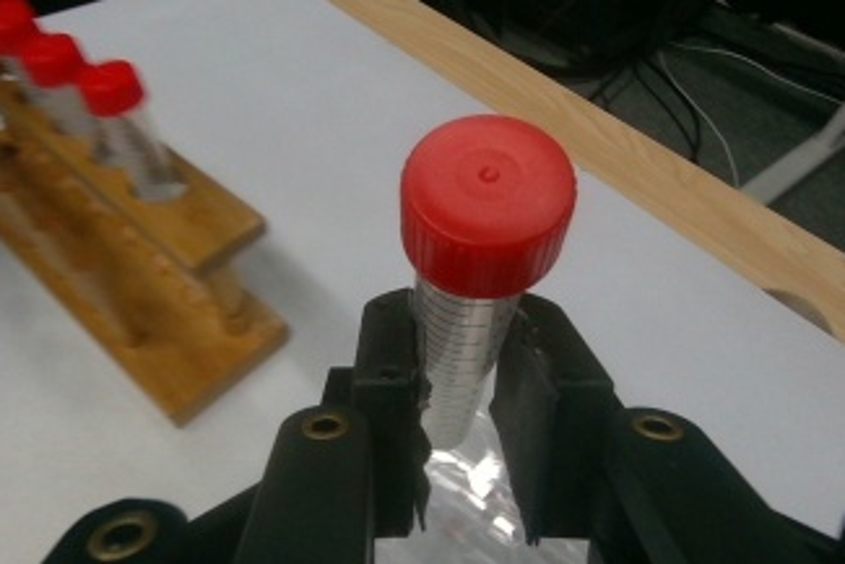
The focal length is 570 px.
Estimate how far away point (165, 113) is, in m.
0.393
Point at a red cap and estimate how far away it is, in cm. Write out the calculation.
Location: (110, 84)
Opposite edges: (83, 99), (136, 78)
Apparent size = √((136 − 83)² + (99 − 78)²) = 57 px
Physical size ≈ 1.9 cm
Depth = focal length × physical size / apparent size = 570 × 1.9 / 57 = 19.0 cm
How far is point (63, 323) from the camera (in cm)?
28.6
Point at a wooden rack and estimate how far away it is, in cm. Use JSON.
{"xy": [126, 256], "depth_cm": 29.4}
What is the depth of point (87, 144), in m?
0.235
